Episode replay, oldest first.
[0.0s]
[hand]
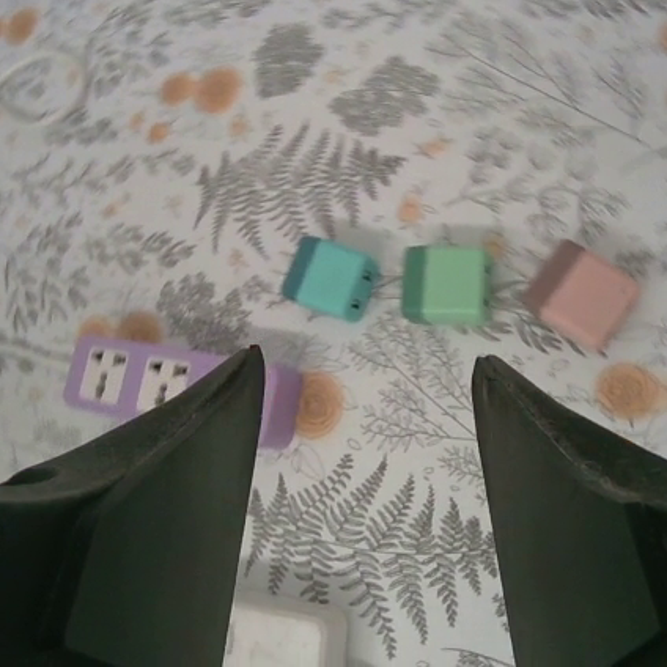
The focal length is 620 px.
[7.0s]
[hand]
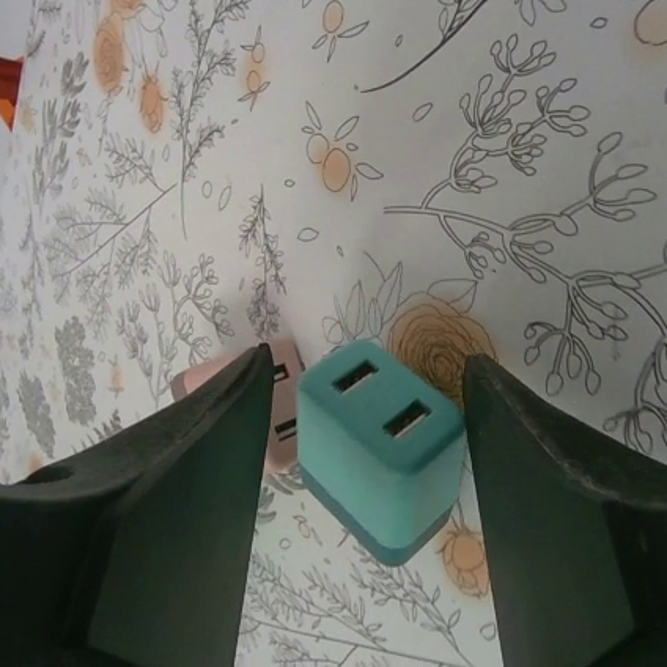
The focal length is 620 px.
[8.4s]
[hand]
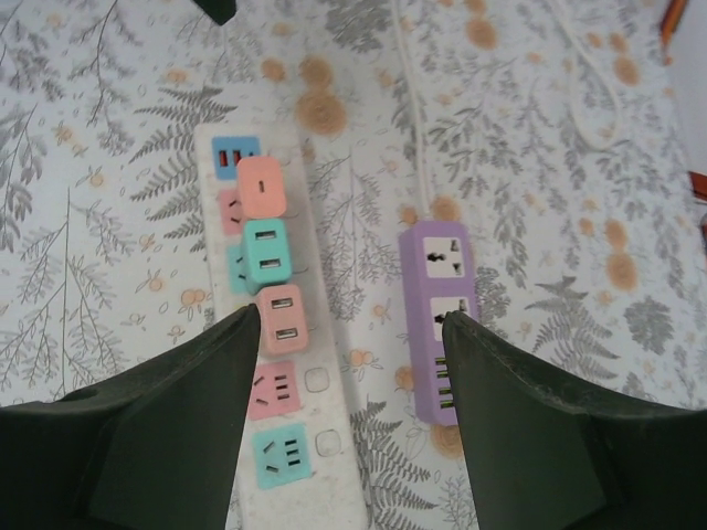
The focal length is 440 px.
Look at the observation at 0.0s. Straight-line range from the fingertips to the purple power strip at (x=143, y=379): eleven inches.
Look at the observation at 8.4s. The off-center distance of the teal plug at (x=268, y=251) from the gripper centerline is two inches to the left.
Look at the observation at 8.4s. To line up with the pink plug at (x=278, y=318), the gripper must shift left.
